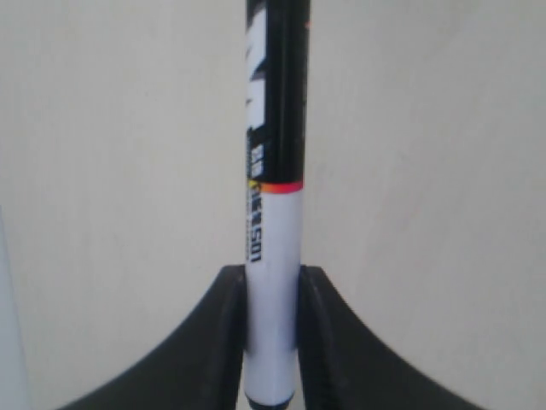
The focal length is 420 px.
how far away is the surface at (392,52) from the surface at (393,230)
Give it in meters. Return JSON.
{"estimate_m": 0.059}
From where this photo was taken, how far away is the surface at (40,371), in meters? Return JSON.
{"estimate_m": 0.352}
Can you tell how far the surface at (14,332) is from the camera, in meters? Return JSON.
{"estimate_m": 0.358}
How far from the camera would you say the surface at (49,307) is, in meters? Return JSON.
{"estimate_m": 0.308}
What depth would a depth sensor at the camera report for the surface at (393,230), in meters? Return JSON.
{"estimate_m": 0.146}
